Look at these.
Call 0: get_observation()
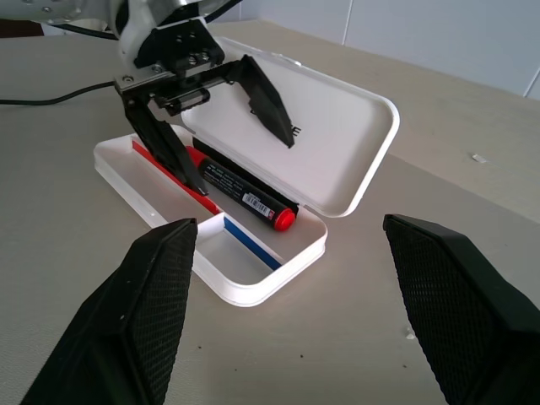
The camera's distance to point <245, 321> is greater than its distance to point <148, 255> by 4.7 inches.
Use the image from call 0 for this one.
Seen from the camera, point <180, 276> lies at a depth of 3.4 inches.
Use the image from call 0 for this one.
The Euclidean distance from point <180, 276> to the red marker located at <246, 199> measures 6.9 inches.
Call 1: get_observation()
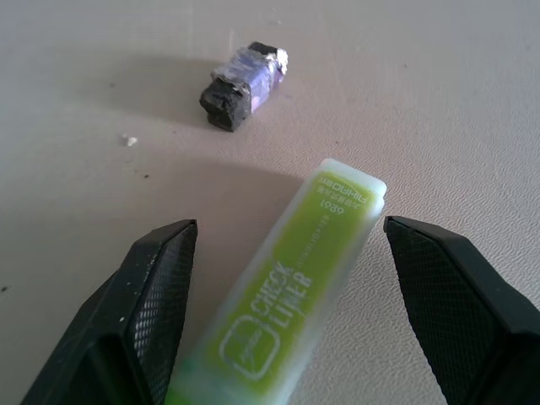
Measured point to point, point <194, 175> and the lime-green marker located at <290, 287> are 2.3 inches apart.
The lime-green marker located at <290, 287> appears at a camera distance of 3.3 inches.
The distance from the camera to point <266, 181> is 4.8 inches.
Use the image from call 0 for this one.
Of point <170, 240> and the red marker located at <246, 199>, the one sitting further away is the red marker located at <246, 199>.
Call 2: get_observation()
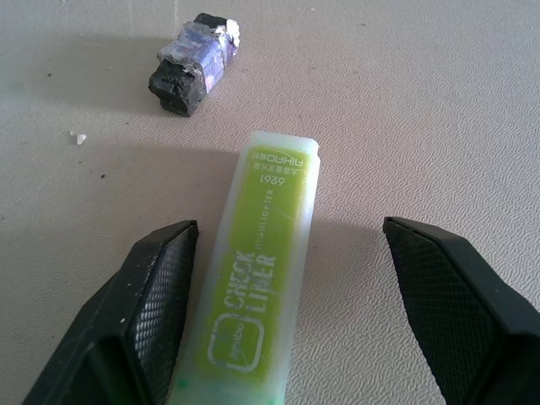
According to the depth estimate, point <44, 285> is 3.7 inches from the camera.
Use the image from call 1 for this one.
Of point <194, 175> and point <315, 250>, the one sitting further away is point <194, 175>.
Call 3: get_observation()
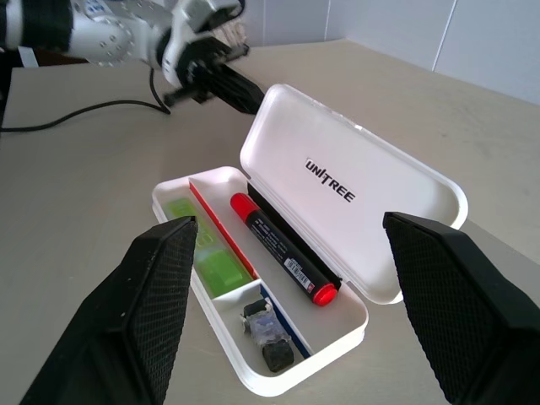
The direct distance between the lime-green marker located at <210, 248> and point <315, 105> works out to 5.7 inches.
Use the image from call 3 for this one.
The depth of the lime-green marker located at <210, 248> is 10.7 inches.
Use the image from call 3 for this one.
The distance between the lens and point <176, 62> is 13.0 inches.
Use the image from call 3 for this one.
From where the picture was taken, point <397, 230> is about 3.8 inches away.
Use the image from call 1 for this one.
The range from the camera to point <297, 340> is 3.0 inches.
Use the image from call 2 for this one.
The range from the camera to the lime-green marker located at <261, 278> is 3.1 inches.
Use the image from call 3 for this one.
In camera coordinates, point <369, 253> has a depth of 8.8 inches.
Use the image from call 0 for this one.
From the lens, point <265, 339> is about 7.3 inches away.
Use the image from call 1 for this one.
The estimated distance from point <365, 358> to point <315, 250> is 1.3 inches.
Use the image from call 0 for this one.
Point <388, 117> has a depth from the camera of 7.8 inches.
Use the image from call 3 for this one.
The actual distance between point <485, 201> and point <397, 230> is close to 11.5 inches.
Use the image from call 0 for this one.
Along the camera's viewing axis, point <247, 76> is 9.7 inches out.
